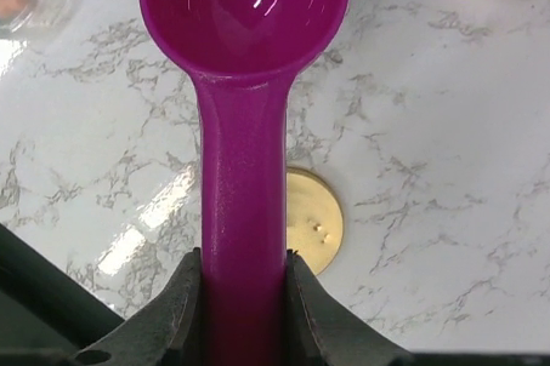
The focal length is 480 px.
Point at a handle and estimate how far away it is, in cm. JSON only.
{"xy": [241, 113], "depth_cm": 12.0}
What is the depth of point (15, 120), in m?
0.294
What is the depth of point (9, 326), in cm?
33.6
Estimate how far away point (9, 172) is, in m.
0.304
